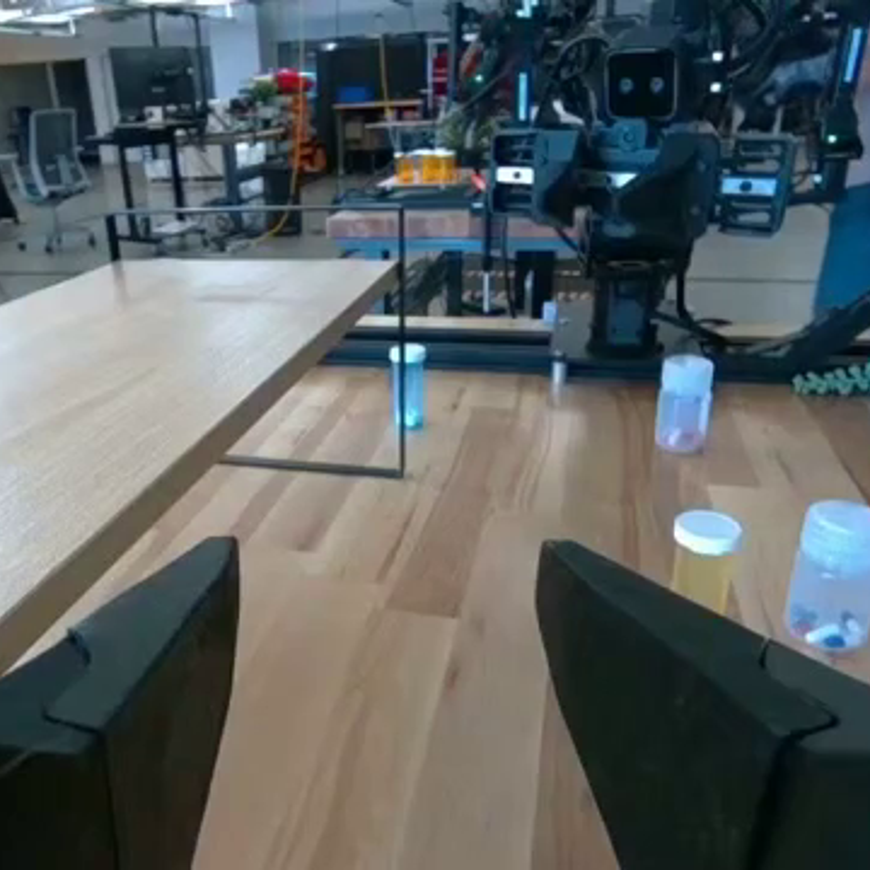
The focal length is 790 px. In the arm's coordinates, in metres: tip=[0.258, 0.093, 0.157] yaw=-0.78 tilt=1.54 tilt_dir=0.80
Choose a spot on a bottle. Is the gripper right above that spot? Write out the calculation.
Bottle: at (844, 542)
Going straight down, the gripper lands: below the image
Offset right in the image ≈ 0.200 m
Offset up in the image ≈ 0.198 m
Image right, in the arm's axes = (cos(yaw), sin(yaw)) = (cos(-0.78), sin(-0.78)) = (0.711, -0.703)
Image up, in the arm's axes = (-sin(yaw), cos(yaw)) = (0.703, 0.711)
Move = offset right × image right + offset up × image up = 0.200 × (0.711, -0.703) + 0.198 × (0.703, 0.711) = (0.281, 0.000) m
Target = tip + move = (0.258, 0.093) + (0.281, 0.000) = (0.539, 0.093) m
Distance to move = √(0.281² + 0.000²) = 0.281 m
Lined up (within 0.02 m)? 0.281 ≥ 0.02, so no
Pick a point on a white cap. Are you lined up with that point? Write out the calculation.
White cap: at (709, 532)
Going straight down, the gripper lands: below the image
Offset right in the image ≈ 0.144 m
Offset up in the image ≈ 0.204 m
Image right, in the arm's axes = (cos(yaw), sin(yaw)) = (cos(-0.78), sin(-0.78)) = (0.711, -0.703)
Image up, in the arm's axes = (-sin(yaw), cos(yaw)) = (0.703, 0.711)
Move = offset right × image right + offset up × image up = 0.144 × (0.711, -0.703) + 0.204 × (0.703, 0.711) = (0.246, 0.044) m
Target = tip + move = (0.258, 0.093) + (0.246, 0.044) = (0.504, 0.137) m
Distance to move = √(0.246² + 0.044²) = 0.250 m
Lined up (within 0.02 m)? 0.250 ≥ 0.02, so no
